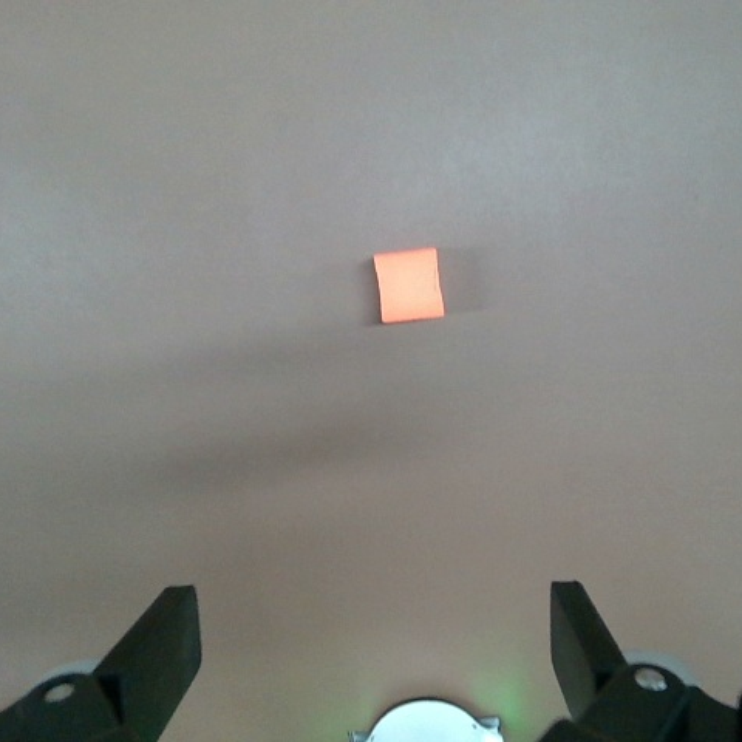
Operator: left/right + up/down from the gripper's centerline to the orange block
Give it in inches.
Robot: 0.3 inches right; 4.3 inches up
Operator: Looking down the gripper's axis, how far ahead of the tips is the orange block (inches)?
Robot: ~16.6 inches
